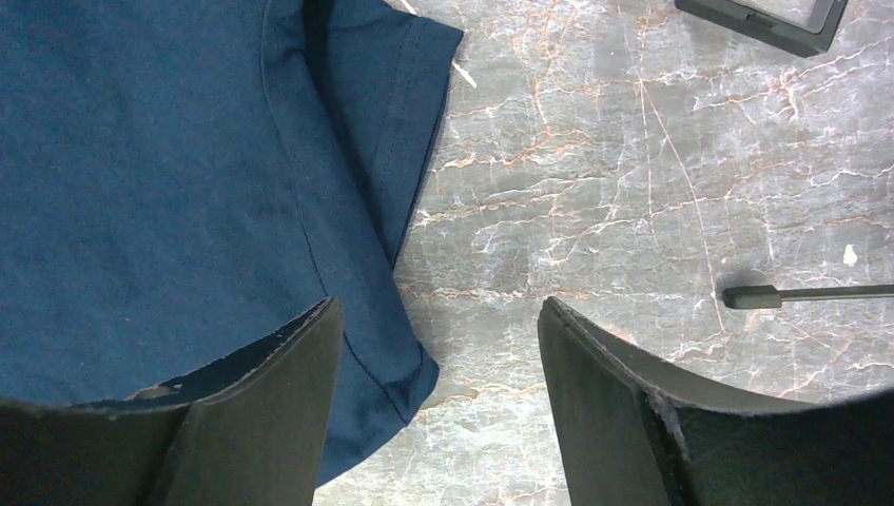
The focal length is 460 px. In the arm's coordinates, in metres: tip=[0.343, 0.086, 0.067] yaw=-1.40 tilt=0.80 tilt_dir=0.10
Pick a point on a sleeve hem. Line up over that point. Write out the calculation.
Sleeve hem: pixel (400, 158)
Going straight down, the gripper lands at: (431, 279)
Gap right in the image ≈ -0.014 m
Gap up in the image ≈ 0.053 m
Image right, in the arm's axes = (cos(yaw), sin(yaw)) = (cos(-1.40), sin(-1.40)) = (0.170, -0.985)
Image up, in the arm's axes = (-sin(yaw), cos(yaw)) = (0.985, 0.170)
Move = gap right * image right + gap up * image up = -0.014 * (0.170, -0.985) + 0.053 * (0.985, 0.170) = (0.050, 0.023) m
New position = tip + move = (0.343, 0.086) + (0.050, 0.023) = (0.393, 0.109) m
Length of the move = sqrt(0.050^2 + 0.023^2) = 0.055 m
Already lined up (within 0.02 m)? 0.055 >= 0.02, so no
